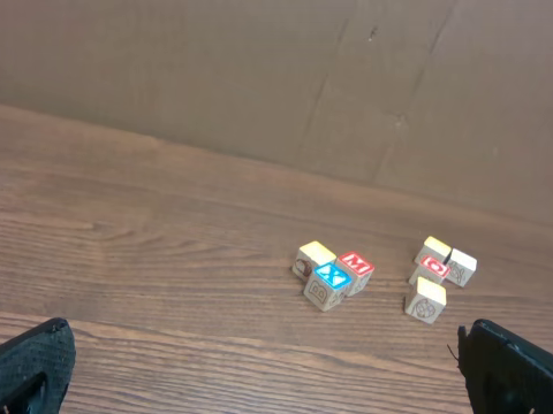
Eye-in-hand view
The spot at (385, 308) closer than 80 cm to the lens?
yes

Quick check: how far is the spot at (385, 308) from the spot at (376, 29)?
40.1 cm

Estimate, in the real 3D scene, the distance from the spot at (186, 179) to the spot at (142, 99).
17.3 cm

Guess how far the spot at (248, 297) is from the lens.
34.6 cm

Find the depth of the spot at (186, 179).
49.7 cm

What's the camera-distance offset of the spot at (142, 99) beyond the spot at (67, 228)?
21.9 cm

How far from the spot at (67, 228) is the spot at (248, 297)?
18.6 cm

